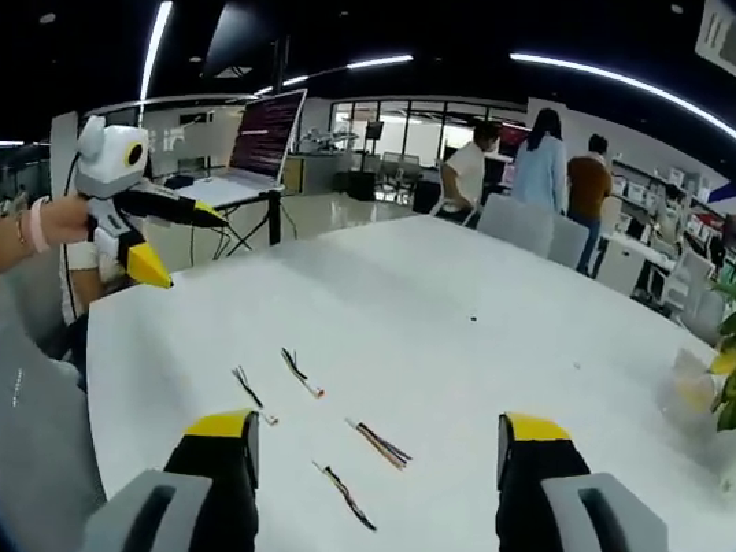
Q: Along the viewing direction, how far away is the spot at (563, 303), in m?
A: 0.592
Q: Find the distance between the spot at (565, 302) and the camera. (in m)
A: 0.604
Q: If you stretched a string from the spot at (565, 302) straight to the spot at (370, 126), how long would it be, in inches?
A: 197.4
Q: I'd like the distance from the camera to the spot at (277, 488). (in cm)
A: 20.0
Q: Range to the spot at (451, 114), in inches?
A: 212.9
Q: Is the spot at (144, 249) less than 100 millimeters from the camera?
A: No.
